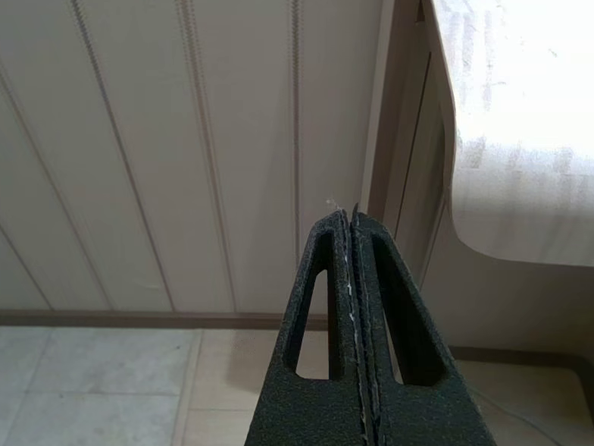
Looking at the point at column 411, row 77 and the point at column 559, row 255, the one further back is the point at column 411, row 77.
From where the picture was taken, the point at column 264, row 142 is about 68 centimeters away.
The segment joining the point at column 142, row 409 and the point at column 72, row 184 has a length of 41 centimeters.
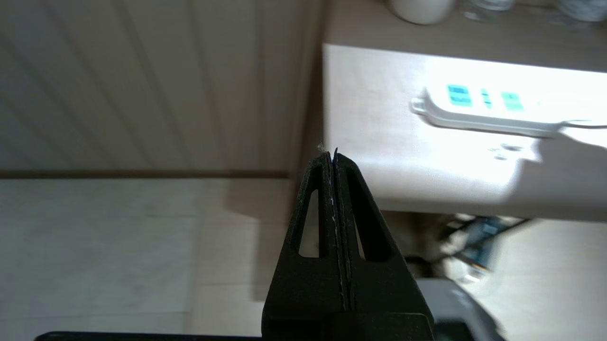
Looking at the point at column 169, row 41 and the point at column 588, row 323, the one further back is the point at column 588, row 323.
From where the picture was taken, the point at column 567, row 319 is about 104 centimeters away.
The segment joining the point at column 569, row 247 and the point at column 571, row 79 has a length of 102 centimeters.
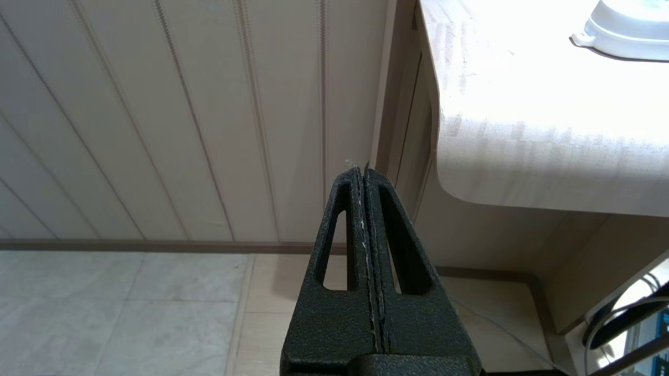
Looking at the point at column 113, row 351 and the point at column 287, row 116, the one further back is the point at column 113, row 351.
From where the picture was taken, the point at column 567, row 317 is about 84 centimeters away.
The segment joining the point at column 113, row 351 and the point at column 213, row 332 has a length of 23 centimeters.
